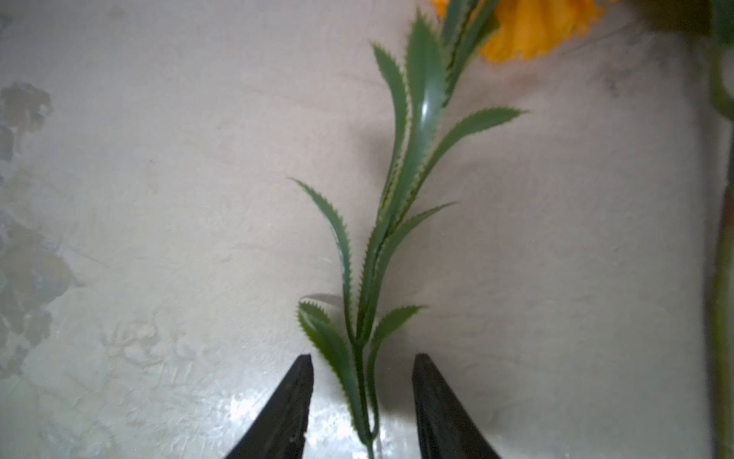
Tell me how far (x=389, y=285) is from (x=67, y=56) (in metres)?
0.19

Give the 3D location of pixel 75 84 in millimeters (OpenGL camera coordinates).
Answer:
(-146, 68, -131)

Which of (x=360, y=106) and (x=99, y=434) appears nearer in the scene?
(x=360, y=106)

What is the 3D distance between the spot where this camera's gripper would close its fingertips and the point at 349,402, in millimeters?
12

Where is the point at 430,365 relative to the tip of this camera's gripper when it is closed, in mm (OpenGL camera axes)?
(24, 7, 7)

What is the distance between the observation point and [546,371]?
9.1 cm

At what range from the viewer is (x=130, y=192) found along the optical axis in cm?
12.4

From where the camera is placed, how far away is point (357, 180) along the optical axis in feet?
0.34

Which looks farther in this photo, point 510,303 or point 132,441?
point 132,441

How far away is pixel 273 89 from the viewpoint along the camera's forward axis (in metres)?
0.11

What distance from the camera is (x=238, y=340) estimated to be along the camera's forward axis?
0.370ft

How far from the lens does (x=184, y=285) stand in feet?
0.39

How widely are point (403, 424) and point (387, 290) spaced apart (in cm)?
4.8

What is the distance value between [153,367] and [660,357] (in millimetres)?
201

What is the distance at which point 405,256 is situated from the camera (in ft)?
0.33

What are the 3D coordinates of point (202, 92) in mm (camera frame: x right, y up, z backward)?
(-73, 57, -117)

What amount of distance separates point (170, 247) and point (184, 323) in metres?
0.03

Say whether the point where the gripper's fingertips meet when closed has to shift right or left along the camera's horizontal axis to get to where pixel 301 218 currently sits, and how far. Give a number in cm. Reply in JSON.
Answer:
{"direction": "left", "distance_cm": 2.5}

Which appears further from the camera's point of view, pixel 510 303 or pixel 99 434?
pixel 99 434

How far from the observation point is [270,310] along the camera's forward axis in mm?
110

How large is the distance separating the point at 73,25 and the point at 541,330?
0.826ft

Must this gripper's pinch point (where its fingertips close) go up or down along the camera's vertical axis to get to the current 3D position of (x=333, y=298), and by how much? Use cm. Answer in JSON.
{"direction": "up", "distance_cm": 2.3}

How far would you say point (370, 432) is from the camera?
0.324 feet

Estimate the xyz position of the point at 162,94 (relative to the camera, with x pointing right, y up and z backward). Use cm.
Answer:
(-9.4, 5.8, -12.1)

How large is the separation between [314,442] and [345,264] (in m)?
0.07
